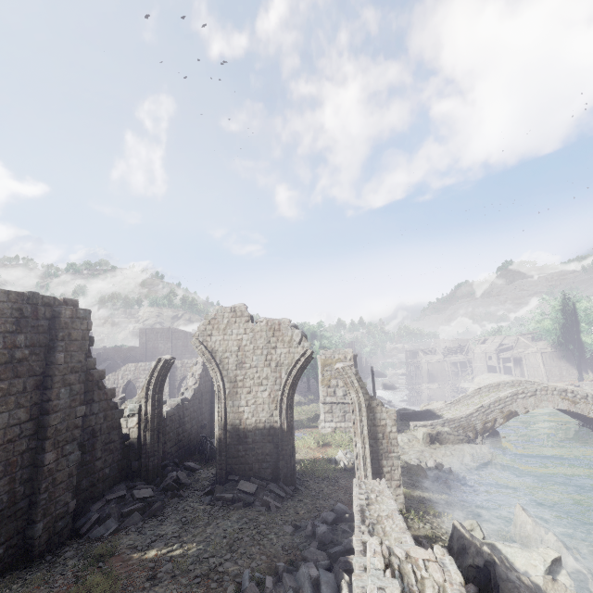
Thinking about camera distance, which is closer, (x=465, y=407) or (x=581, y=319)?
(x=465, y=407)

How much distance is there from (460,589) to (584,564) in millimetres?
12534

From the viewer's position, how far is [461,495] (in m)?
15.0

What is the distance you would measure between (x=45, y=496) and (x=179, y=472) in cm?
561

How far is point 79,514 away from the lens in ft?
32.9

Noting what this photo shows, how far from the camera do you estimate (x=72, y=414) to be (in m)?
9.62

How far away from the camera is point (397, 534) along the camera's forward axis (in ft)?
16.0

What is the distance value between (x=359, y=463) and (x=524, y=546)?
6630mm

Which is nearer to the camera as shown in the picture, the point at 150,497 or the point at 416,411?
the point at 150,497

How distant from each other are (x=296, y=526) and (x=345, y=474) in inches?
226

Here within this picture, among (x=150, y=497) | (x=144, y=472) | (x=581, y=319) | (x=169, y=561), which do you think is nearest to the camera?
(x=169, y=561)

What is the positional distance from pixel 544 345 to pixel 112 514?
207 ft

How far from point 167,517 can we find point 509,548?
11.3 metres

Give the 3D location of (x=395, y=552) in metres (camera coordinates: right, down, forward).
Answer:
(1.06, 2.76, 3.19)

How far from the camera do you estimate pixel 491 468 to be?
18.7m

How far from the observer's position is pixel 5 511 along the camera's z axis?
25.3 ft

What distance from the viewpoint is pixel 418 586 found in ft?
8.90

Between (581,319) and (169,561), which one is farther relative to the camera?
(581,319)

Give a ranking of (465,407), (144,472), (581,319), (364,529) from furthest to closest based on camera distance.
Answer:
(581,319) > (465,407) > (144,472) > (364,529)

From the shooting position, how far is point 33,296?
8766 mm

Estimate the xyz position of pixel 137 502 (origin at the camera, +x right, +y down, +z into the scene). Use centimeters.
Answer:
(-573, 743, 1069)

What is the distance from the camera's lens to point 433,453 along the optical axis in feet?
62.6

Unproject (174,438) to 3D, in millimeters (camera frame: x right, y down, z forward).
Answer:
(-6813, 7952, 16578)
